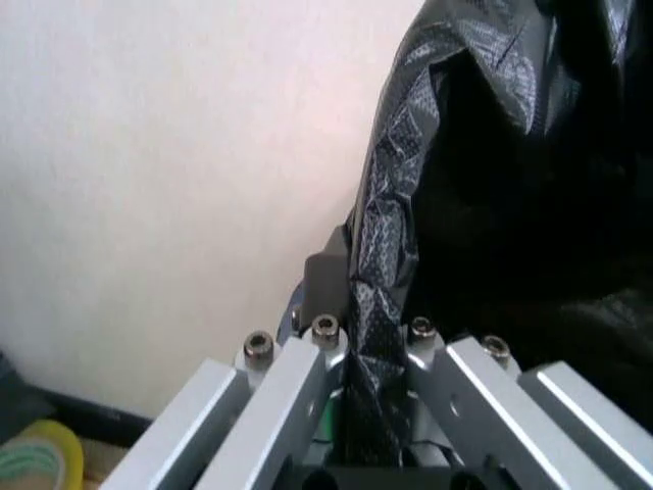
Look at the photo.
Of the point at (69, 243) and the point at (466, 363), which has the smaller depth?
(A) the point at (466, 363)
(B) the point at (69, 243)
Answer:
A
The point at (79, 257) — depth?
(A) 837 mm
(B) 394 mm
Answer:
B
The point at (79, 257) and the point at (19, 346): distance?
(A) 86 mm
(B) 142 mm
Answer:
B
What's the camera's distance to the point at (189, 223)?
(A) 385 mm
(B) 176 mm
(C) 80 mm
(D) 37 mm
Answer:
A
Where along the depth axis is the point at (19, 346), counting from the camera?
(A) 300 mm
(B) 432 mm
(C) 622 mm
Answer:
B
